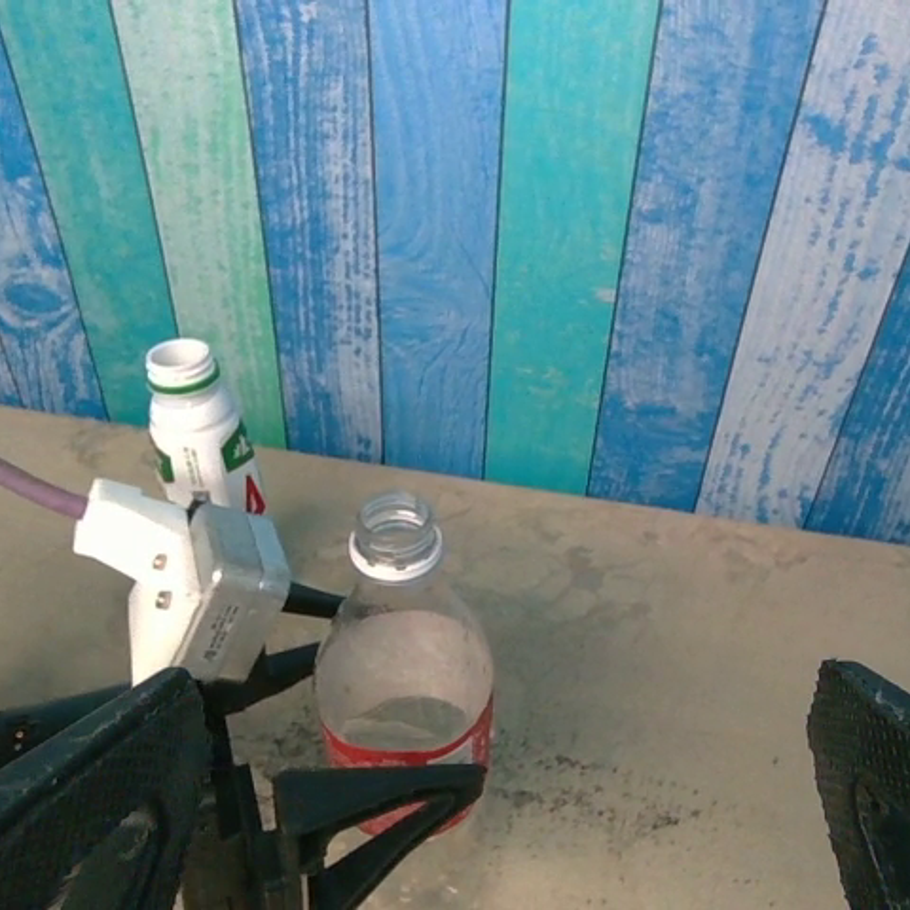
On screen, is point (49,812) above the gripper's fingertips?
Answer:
No
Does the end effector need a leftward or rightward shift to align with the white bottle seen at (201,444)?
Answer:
Left
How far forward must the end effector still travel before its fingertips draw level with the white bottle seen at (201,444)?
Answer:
31.9 centimetres
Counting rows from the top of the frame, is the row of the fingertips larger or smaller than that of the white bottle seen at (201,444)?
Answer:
Larger
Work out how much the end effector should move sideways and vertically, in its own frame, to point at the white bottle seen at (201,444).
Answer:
Left by 18.1 centimetres, then down by 12.7 centimetres
